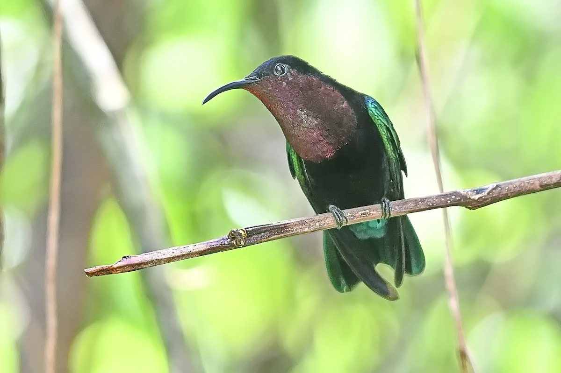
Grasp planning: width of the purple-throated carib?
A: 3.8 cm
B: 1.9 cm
A

